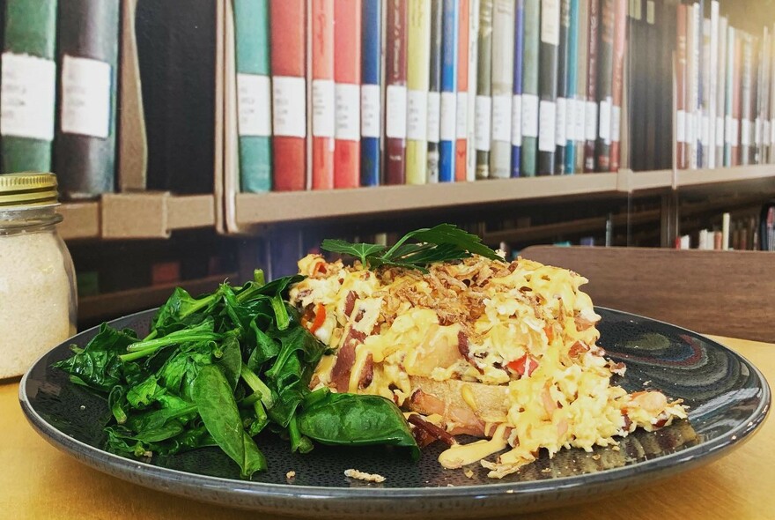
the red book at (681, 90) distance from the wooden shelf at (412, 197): 650 mm
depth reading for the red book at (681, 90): 1677 mm
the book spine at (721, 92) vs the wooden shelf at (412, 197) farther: the book spine
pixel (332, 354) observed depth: 775 mm
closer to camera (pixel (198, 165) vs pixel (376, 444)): pixel (376, 444)
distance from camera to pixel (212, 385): 696 mm
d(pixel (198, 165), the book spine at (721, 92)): 1014 mm
